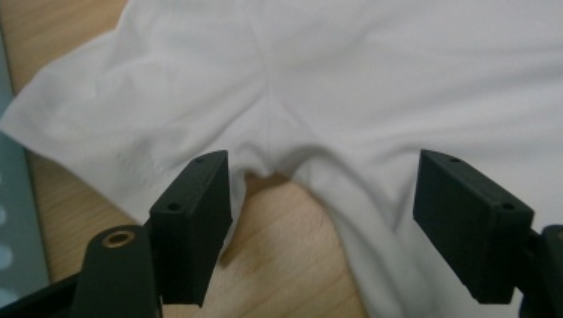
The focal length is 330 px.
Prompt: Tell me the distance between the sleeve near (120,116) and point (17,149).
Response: 4.5 cm

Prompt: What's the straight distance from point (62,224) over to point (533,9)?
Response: 21.9 cm

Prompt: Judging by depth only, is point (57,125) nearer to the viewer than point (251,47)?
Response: yes

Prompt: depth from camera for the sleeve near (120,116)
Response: 13.2 cm

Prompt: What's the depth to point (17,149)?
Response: 13.5 cm

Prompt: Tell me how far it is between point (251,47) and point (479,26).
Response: 10.3 cm

